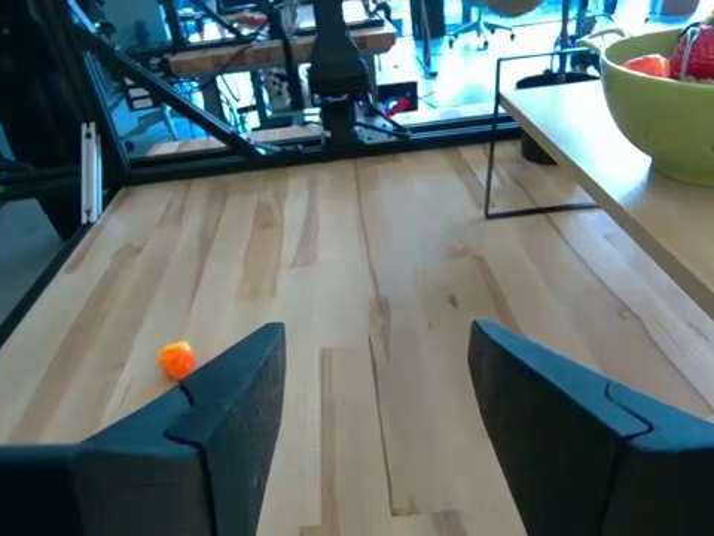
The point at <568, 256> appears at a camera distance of 507 mm.
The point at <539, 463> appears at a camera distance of 79 mm.
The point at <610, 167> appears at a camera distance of 331 mm.
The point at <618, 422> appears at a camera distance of 64 mm.
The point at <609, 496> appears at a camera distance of 62 mm.
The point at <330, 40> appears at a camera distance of 667 mm.
